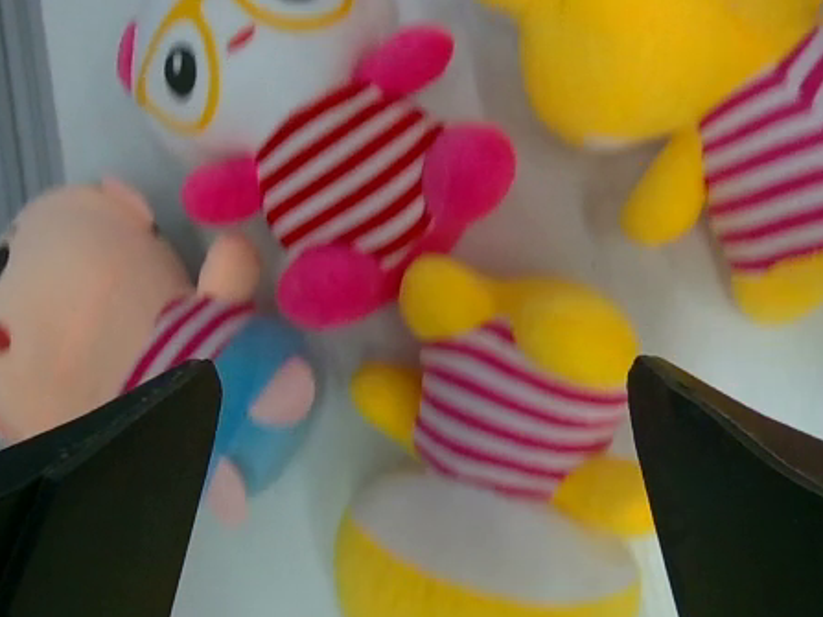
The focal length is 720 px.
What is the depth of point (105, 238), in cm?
30.7
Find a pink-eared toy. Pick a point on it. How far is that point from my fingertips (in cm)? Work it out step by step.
Where the fingertips would meet: pixel (420, 377), depth ≈ 14.9 cm
Pink-eared toy: pixel (269, 63), depth ≈ 28.4 cm
Ahead = object depth - fingertip depth = 28.4 - 14.9 = 13.5 cm
Right of the fingertips ≈ -5.9 cm
Down from the fingertips ≈ -10.7 cm
Distance = √(ahead² + right² + down²) = √(13.5² + (-5.9)² + (-10.7)²) = 18.2 cm
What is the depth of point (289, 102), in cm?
28.9
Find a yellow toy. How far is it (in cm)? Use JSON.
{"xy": [671, 17], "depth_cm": 24.4}
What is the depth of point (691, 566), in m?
0.114
